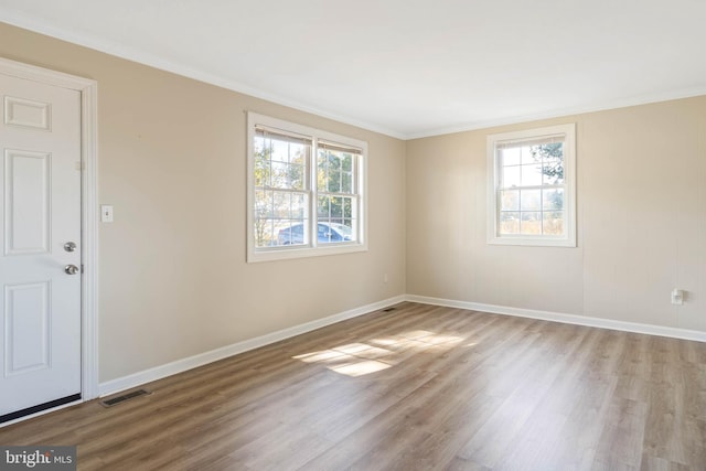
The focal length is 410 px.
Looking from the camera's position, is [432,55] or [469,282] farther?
[469,282]

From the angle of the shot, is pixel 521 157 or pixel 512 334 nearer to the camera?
pixel 512 334

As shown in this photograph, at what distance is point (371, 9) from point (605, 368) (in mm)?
3364

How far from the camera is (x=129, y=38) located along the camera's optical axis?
2.96m

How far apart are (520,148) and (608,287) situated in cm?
201

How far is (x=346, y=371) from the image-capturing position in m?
3.42

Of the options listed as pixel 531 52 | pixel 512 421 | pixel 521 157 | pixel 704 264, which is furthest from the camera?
pixel 521 157

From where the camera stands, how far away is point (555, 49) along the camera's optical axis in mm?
3166

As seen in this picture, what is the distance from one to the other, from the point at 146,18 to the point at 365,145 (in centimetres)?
327

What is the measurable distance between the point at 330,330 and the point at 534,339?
221 cm

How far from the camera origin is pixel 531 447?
2.25m

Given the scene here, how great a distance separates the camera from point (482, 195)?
18.4 ft

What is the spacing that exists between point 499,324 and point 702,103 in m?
3.13

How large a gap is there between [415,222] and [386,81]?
2.77 m

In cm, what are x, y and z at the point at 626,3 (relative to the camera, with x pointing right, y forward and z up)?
(169, 252, 143)

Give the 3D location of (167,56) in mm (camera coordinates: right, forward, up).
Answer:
(-1491, 3271, 1434)

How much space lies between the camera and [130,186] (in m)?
3.12

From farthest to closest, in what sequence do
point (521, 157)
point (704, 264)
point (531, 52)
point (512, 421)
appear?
point (521, 157) → point (704, 264) → point (531, 52) → point (512, 421)

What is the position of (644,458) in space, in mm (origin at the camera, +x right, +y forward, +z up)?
(1530, 2139, -1169)

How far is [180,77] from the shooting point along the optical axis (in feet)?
11.3

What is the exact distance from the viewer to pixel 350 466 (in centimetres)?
209

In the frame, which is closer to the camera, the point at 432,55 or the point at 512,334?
the point at 432,55

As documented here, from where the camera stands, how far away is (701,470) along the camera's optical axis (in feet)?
6.66
